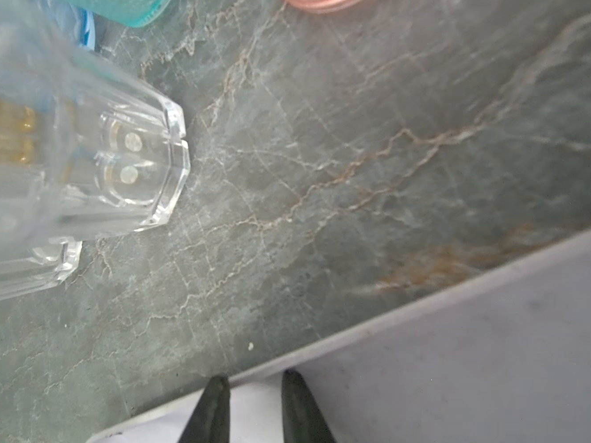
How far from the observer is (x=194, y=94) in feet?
0.40

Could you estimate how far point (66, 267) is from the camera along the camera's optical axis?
162mm

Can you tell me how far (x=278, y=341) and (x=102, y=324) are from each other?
109 millimetres

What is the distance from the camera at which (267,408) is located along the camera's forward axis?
0.11 metres

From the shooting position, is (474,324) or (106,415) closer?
(474,324)

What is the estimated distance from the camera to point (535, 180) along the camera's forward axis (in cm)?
7.7

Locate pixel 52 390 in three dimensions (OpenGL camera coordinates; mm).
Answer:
(-156, -101, -172)

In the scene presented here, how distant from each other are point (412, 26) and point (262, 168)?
5.9cm

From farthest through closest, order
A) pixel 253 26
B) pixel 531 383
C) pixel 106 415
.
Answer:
pixel 106 415, pixel 253 26, pixel 531 383

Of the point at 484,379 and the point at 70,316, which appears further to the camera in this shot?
the point at 70,316

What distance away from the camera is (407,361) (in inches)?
3.44

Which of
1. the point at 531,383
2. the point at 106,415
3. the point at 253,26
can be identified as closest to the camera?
the point at 531,383

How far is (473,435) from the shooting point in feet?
0.27

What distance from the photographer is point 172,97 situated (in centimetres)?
12.7

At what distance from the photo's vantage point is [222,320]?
0.378ft

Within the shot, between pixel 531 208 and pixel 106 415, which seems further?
pixel 106 415

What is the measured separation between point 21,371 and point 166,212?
0.19 metres

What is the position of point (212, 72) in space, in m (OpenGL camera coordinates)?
(-0.035, 0.057, -0.117)

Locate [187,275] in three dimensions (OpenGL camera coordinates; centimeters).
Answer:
(-4.7, -2.1, -12.3)

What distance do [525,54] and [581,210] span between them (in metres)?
0.04

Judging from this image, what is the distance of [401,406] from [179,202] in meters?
0.10

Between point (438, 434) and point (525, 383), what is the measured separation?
0.02 meters

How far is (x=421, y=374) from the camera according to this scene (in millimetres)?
86
